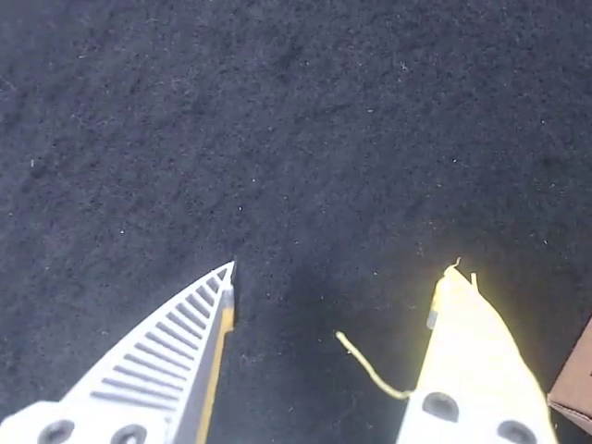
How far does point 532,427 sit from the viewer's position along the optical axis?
0.239 ft

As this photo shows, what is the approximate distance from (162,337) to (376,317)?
0.101 meters

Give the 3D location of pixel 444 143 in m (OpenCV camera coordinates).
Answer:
(0.071, -0.033, 0.187)

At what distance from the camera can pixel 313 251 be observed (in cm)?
17.7

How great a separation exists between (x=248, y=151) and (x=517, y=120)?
0.122 meters

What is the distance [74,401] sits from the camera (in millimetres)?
76

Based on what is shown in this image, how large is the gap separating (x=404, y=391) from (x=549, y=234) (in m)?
0.092

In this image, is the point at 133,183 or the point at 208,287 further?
the point at 133,183

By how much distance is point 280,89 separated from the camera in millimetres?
190

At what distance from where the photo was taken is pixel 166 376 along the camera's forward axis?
3.36 inches

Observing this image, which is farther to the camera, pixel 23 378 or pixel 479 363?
pixel 23 378

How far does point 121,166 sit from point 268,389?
111 mm

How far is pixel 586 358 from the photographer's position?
0.169m

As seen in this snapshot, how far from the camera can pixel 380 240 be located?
0.178m

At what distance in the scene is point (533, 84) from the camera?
0.194 m

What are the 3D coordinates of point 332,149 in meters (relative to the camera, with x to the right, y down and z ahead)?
(0.021, -0.030, 0.185)

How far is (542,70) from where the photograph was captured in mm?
196

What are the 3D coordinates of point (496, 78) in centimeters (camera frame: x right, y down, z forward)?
(9.7, -6.4, 19.4)

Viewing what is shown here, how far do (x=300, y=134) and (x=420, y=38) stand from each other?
0.074 meters

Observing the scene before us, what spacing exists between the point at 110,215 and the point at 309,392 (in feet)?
0.357

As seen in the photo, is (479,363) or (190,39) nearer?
(479,363)
